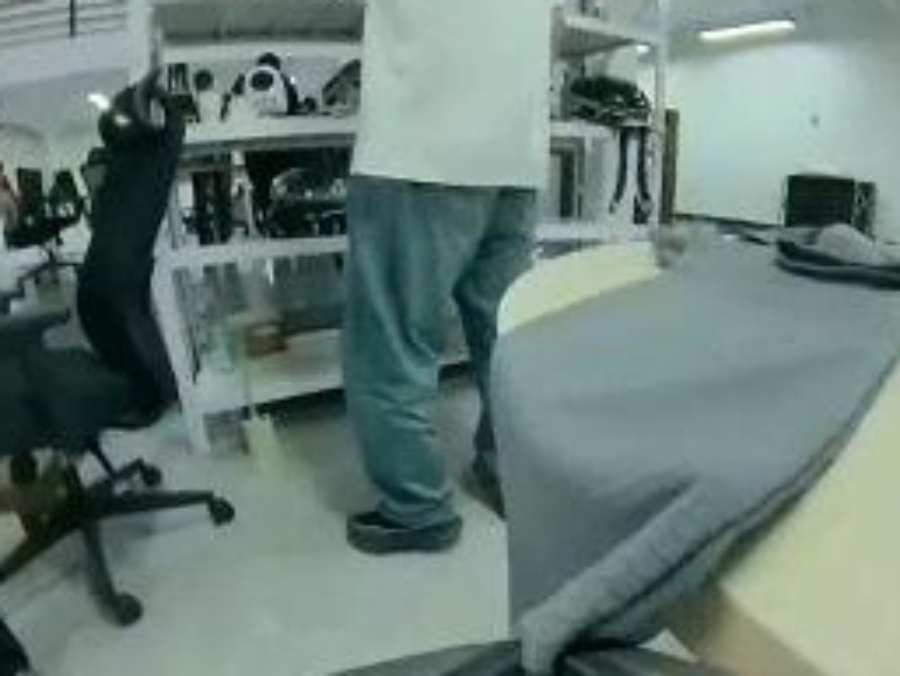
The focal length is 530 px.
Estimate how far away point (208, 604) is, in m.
1.004
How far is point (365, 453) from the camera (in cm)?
114.0
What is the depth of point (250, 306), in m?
1.969
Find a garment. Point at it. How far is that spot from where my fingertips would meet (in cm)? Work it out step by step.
Where the fingertips would meet: pixel (560, 639), depth ≈ 11.0 cm
Garment: pixel (432, 253), depth ≈ 100.2 cm
Forward = object depth − fingertip depth = 100.2 − 11.0 = 89.2 cm
Right of the fingertips ≈ -18.6 cm
Down from the fingertips ≈ -33.2 cm
Total distance = √(forward² + right² + down²) = √(89.2² + (-18.6)² + (-33.2)²) = 97.0 cm
